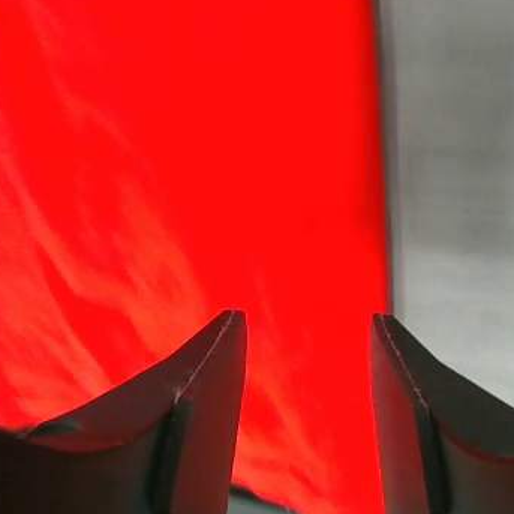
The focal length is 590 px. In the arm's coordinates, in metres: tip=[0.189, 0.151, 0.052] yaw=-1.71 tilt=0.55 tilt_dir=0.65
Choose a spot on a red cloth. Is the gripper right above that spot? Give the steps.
Red cloth: at (108, 117)
Where the gripper would land: (355, 258)
Error right in the picture ≈ -0.083 m
Error up in the picture ≈ 0.035 m
Picture right, in the arm's axes = (cos(yaw), sin(yaw)) = (cos(-1.71), sin(-1.71)) = (-0.139, -0.990)
Picture up, in the arm's axes = (-sin(yaw), cos(yaw)) = (0.990, -0.139)
Move = error right × picture right + error up × picture up = -0.083 × (-0.139, -0.990) + 0.035 × (0.990, -0.139) = (0.046, 0.077) m
Target = tip + move = (0.189, 0.151) + (0.046, 0.077) = (0.235, 0.228) m
Length of the move = √(0.046² + 0.077²) = 0.090 m
Lined up (within 0.02 m)? 0.090 ≥ 0.02, so no
